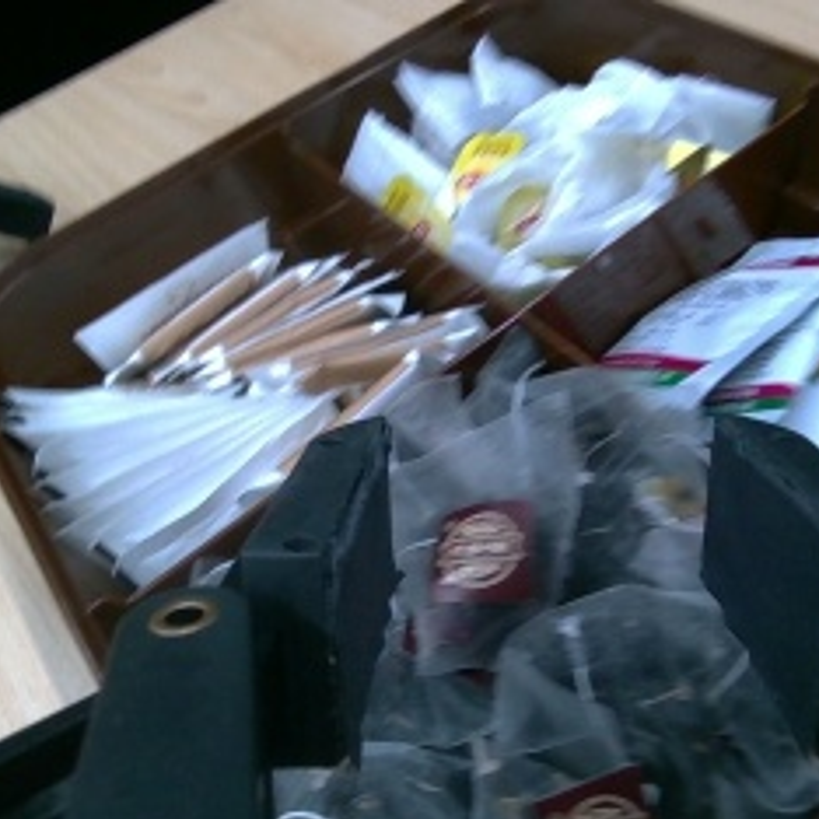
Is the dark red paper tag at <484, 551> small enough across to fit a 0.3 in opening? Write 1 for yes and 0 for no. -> 0
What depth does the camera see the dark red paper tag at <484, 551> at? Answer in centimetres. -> The depth is 15.5 cm.
